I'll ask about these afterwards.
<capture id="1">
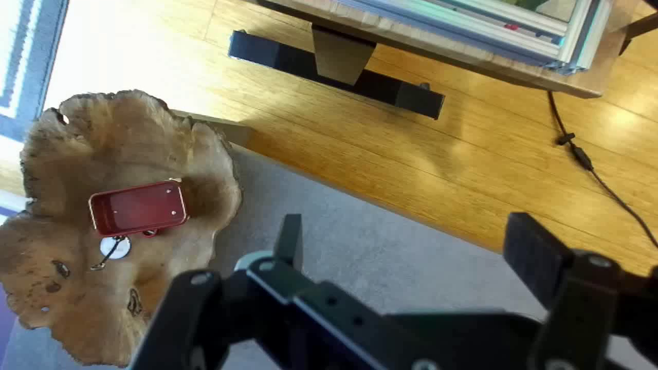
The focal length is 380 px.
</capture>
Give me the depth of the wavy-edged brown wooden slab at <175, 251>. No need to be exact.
0.41 metres
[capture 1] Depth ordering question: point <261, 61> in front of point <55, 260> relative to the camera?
no
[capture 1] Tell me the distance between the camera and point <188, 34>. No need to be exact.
1.15 metres
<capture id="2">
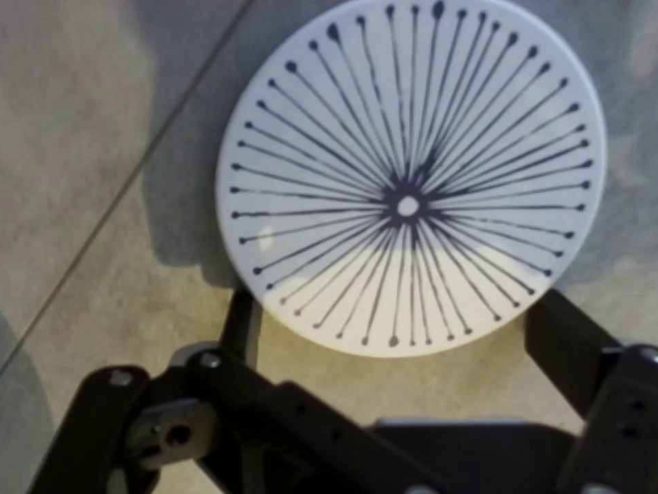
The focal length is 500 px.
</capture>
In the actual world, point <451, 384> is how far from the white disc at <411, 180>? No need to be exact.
0.08 metres
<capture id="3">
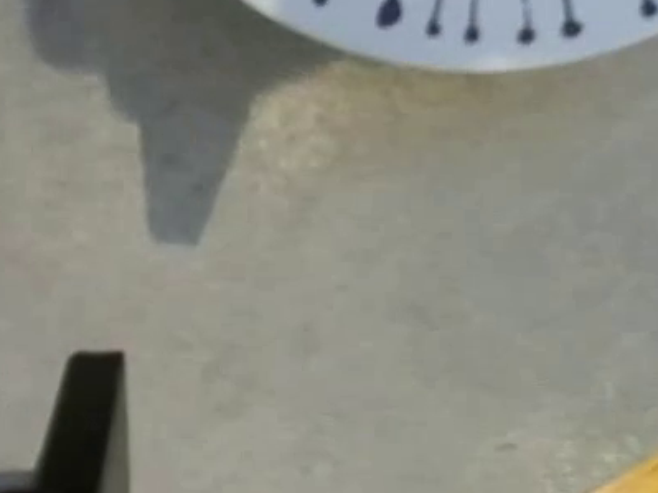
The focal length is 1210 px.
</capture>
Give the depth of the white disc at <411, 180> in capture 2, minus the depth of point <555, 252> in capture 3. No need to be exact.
-0.05 metres
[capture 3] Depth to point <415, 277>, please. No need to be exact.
0.18 metres
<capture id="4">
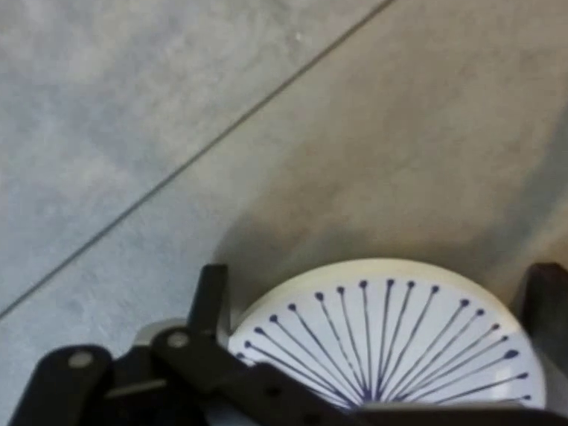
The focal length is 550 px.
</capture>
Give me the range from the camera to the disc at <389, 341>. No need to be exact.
0.15 metres
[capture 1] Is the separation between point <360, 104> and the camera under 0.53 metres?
no
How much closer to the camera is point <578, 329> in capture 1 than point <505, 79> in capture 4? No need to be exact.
0.06 metres
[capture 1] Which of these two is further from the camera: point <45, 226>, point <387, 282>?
point <387, 282>
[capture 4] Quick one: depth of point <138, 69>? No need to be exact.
0.14 metres
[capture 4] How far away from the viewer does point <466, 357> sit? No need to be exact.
0.15 metres
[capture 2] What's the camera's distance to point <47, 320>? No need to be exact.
0.15 metres
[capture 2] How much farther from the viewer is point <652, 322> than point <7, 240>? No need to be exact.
0.03 metres
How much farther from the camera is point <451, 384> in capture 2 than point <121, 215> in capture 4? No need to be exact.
0.02 metres
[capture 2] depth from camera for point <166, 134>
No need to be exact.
0.13 metres
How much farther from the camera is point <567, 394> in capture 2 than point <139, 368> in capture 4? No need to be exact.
0.03 metres
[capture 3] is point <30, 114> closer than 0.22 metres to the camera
yes
